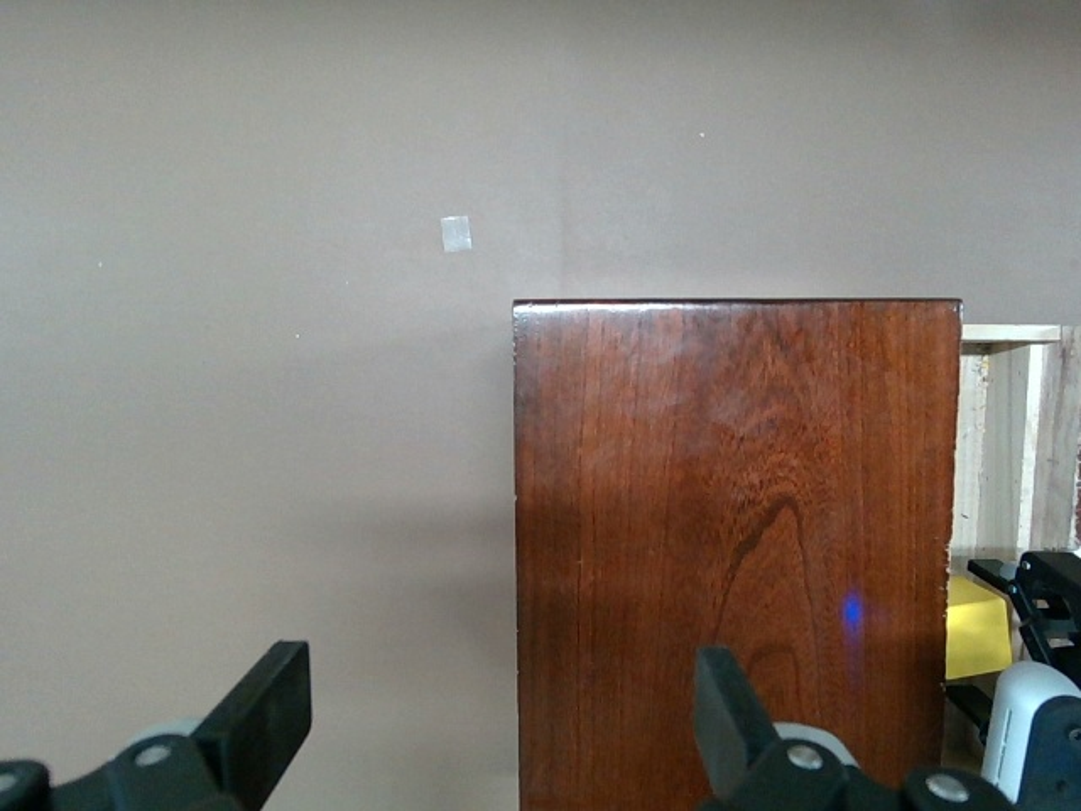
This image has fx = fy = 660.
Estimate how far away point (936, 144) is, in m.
0.569
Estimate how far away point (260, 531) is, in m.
0.599
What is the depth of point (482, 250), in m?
0.577
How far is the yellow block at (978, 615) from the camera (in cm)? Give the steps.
Actual size ≈ 5.6 cm
Endpoints: (978, 585), (978, 673)
Apparent size = 673 - 585 = 88 px
Depth = focal length · actual size / apparent size = 660 · 5.6 / 88 = 42.0 cm
